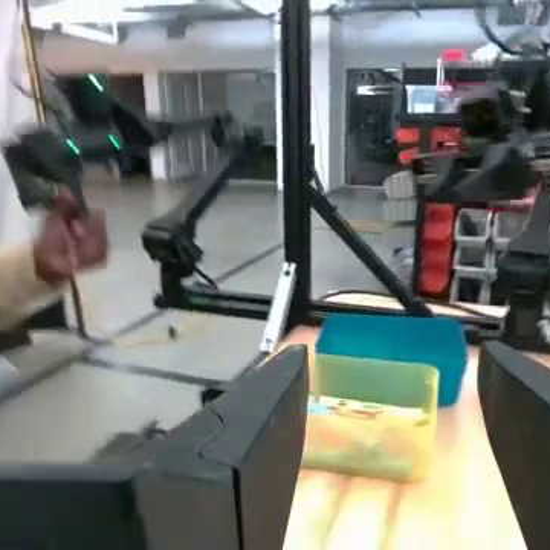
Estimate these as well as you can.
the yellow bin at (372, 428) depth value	45.4 centimetres
